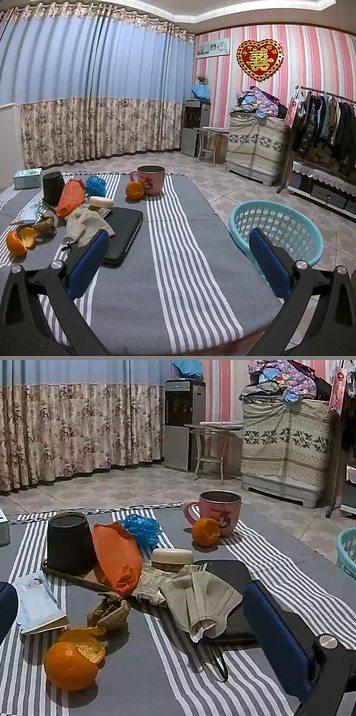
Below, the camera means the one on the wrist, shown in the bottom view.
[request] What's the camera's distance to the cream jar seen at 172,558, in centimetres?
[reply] 37.7
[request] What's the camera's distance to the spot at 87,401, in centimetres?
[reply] 235.8
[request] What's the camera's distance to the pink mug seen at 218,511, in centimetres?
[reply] 47.9
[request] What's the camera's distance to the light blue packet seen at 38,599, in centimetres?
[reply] 30.6
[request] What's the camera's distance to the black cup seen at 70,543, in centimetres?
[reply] 34.8
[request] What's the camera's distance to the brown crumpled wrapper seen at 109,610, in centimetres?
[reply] 26.6
